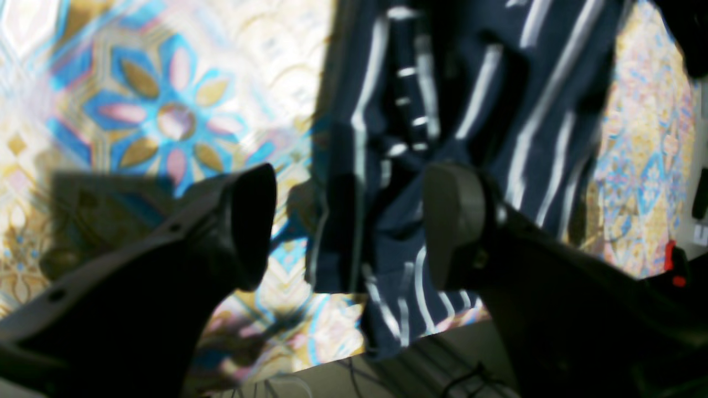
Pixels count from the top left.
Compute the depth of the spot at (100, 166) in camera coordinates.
0.133 metres
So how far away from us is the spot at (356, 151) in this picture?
0.183 metres
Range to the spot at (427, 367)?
0.277 metres
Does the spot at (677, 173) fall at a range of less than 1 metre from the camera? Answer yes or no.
Yes
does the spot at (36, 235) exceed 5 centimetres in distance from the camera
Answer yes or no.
Yes
